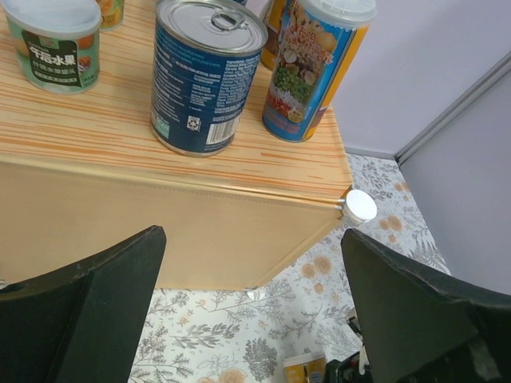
Does a tool sliding straight from the yellow can located at [112, 23] to the blue soup can located at [210, 41] move toward the image's left edge?
A) no
B) yes
Answer:
A)
Numbering the items starting from the image's left edge, which gets number 1, the yellow can located at [112, 23] or the blue soup can located at [210, 41]?
A) the yellow can
B) the blue soup can
Answer:
A)
